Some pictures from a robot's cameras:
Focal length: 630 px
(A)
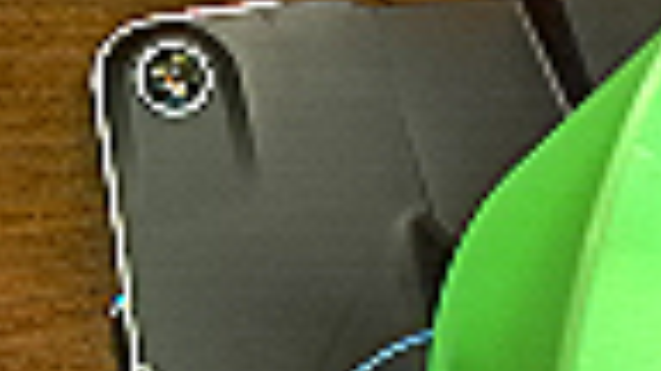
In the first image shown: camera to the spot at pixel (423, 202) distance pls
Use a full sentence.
In camera coordinates, the spot at pixel (423, 202) has a depth of 485mm.
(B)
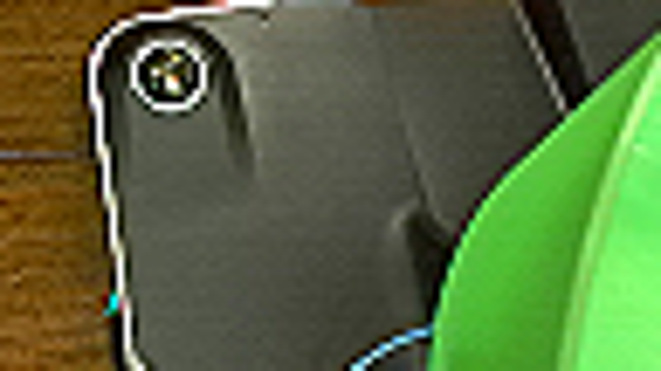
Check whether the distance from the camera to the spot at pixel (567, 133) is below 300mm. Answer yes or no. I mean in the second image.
yes
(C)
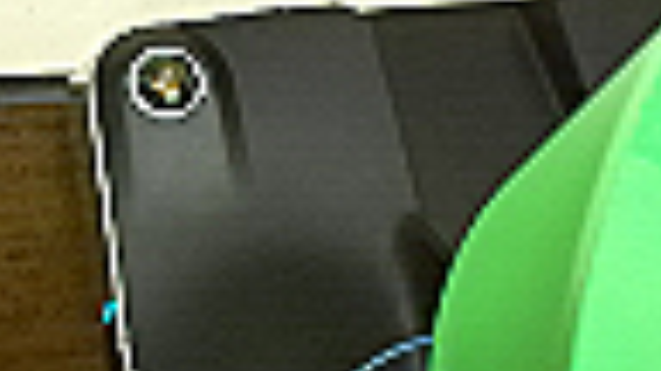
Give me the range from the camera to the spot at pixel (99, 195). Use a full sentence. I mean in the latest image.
Measured from the camera, the spot at pixel (99, 195) is 448mm away.
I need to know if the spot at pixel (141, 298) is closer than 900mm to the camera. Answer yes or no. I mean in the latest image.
yes
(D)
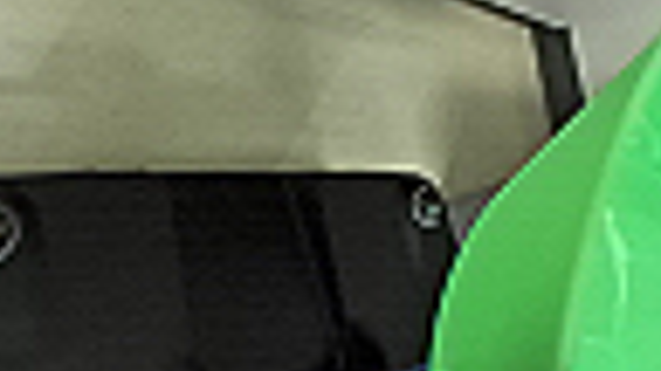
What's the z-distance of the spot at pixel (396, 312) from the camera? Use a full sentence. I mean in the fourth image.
The distance from the camera to the spot at pixel (396, 312) is 767mm.
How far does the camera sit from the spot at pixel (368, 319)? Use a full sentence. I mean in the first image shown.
The depth at the spot at pixel (368, 319) is 451mm.
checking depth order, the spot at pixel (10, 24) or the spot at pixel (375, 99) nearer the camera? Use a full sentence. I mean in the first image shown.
In the depth comparison of the spot at pixel (10, 24) and the spot at pixel (375, 99), the closer one is the spot at pixel (375, 99).
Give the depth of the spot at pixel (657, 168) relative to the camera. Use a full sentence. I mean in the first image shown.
The camera sees the spot at pixel (657, 168) at a depth of 173mm.
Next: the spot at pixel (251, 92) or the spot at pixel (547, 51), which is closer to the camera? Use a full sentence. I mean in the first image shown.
Looking at the spot at pixel (251, 92) and the spot at pixel (547, 51), what sits nearer the lens is the spot at pixel (251, 92).
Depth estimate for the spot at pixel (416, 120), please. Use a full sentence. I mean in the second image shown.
The estimated depth of the spot at pixel (416, 120) from the camera is 554mm.
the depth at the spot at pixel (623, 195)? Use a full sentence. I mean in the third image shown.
The z-distance from the camera to the spot at pixel (623, 195) is 179mm.
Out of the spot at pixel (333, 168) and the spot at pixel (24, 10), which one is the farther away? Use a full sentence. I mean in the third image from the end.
From the camera's viewpoint, the farther of the spot at pixel (333, 168) and the spot at pixel (24, 10) is the spot at pixel (24, 10).
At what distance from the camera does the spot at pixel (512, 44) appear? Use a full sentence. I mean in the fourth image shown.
The distance between the lens and the spot at pixel (512, 44) is 1620mm.
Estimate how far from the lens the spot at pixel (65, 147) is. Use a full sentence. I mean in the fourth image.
From where the picture was taken, the spot at pixel (65, 147) is about 889mm away.
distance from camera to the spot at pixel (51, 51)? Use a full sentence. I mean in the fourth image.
Seen from the camera, the spot at pixel (51, 51) lies at a depth of 907mm.
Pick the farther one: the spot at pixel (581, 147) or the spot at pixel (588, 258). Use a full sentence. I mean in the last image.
Comparing the spot at pixel (581, 147) with the spot at pixel (588, 258), the object at greater depth is the spot at pixel (581, 147).
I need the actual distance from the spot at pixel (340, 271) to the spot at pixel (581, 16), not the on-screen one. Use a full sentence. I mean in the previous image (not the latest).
distance from the spot at pixel (340, 271) to the spot at pixel (581, 16) is roughly 342mm
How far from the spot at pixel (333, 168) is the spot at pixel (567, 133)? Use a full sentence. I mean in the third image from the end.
The vector from the spot at pixel (567, 133) to the spot at pixel (333, 168) has a length of 342mm.
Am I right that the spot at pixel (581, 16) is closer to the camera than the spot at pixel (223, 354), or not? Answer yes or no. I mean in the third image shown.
no
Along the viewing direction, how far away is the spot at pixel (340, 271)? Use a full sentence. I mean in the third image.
The depth of the spot at pixel (340, 271) is 455mm.
